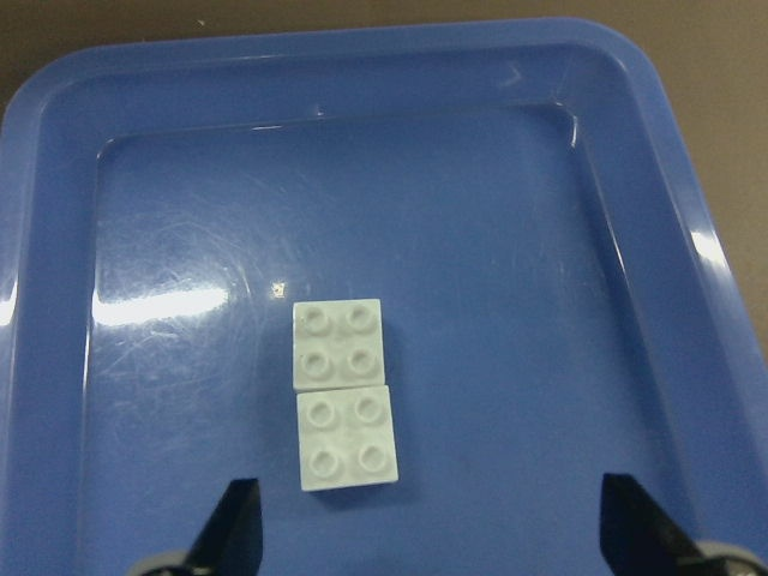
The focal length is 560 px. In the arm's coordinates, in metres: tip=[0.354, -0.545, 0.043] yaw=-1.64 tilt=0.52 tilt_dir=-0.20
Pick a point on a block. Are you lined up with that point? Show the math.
Block: at (345, 425)
Where the gripper would land: (412, 496)
Error right in the image: about -0.024 m
Error up in the image: about 0.022 m
Image right, in the arm's axes = (cos(yaw), sin(yaw)) = (cos(-1.64), sin(-1.64)) = (-0.069, -0.998)
Image up, in the arm's axes = (-sin(yaw), cos(yaw)) = (0.998, -0.069)
Move = error right * image right + error up * image up = -0.024 * (-0.069, -0.998) + 0.022 * (0.998, -0.069) = (0.024, 0.022) m
Target = tip + move = (0.354, -0.545) + (0.024, 0.022) = (0.378, -0.523) m
Distance to move = sqrt(0.024^2 + 0.022^2) = 0.033 m
Lined up (within 0.02 m)? 0.033 >= 0.02, so no
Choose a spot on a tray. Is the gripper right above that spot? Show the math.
Tray: at (486, 177)
Where the gripper would land: (412, 496)
Error right in the image: about 0.037 m
Error up in the image: about 0.132 m
Image right, in the arm's axes = (cos(yaw), sin(yaw)) = (cos(-1.64), sin(-1.64)) = (-0.069, -0.998)
Image up, in the arm's axes = (-sin(yaw), cos(yaw)) = (0.998, -0.069)
Move = error right * image right + error up * image up = 0.037 * (-0.069, -0.998) + 0.132 * (0.998, -0.069) = (0.129, -0.046) m
Target = tip + move = (0.354, -0.545) + (0.129, -0.046) = (0.483, -0.591) m
Distance to move = sqrt(0.129^2 + (-0.046)^2) = 0.137 m
Lined up (within 0.02 m)? 0.137 >= 0.02, so no
